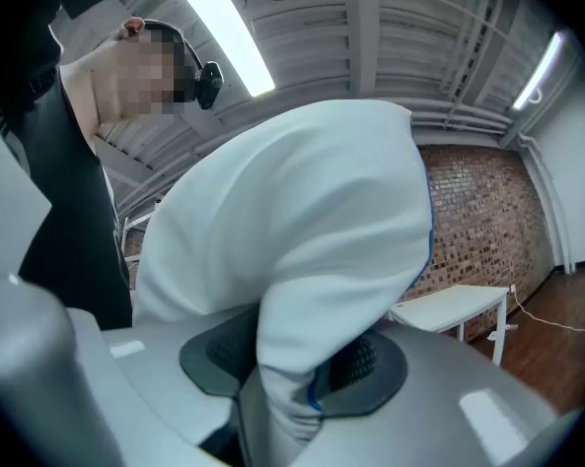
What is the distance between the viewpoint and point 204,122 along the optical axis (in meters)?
1.416

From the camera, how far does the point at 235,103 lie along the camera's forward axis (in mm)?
1333

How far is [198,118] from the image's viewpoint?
4.471 ft

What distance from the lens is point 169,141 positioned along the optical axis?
1.538m

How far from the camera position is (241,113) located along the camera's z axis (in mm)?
1453

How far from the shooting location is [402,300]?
0.999m

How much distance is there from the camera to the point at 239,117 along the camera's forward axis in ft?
4.885

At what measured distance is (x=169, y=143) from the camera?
155.9 centimetres

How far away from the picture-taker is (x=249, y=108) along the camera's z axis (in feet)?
4.653
